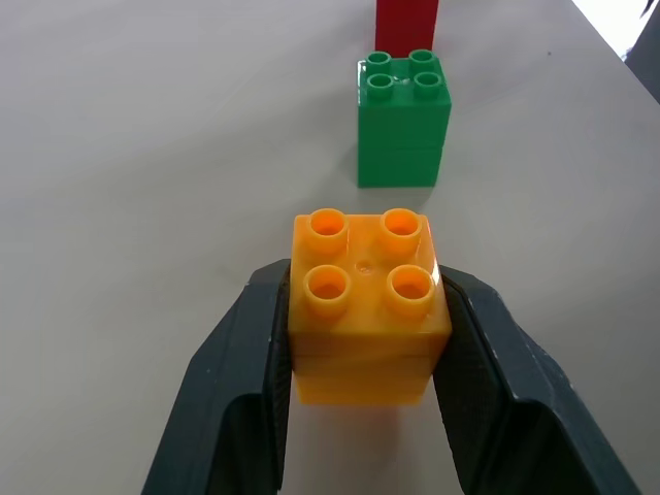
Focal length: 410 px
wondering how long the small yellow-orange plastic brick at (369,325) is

4.4 centimetres.

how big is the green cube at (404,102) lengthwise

4.9 centimetres.

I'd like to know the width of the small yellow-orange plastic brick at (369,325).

3.0 centimetres.

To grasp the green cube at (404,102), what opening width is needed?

3.2 centimetres.

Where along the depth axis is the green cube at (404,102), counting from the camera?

14.5 centimetres.

